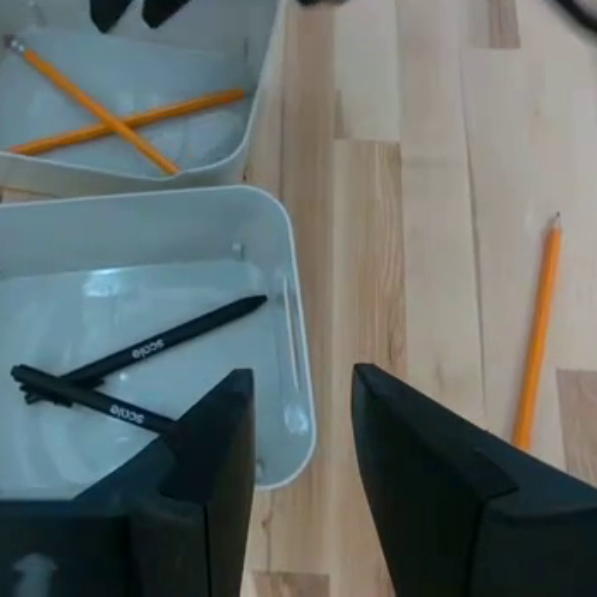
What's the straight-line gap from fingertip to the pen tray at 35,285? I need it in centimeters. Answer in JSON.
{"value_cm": 26.3}
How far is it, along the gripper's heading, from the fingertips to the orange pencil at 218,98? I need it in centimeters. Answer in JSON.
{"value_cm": 29.0}
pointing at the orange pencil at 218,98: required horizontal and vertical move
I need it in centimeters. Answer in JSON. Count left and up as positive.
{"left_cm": 3.1, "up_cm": 5.1}
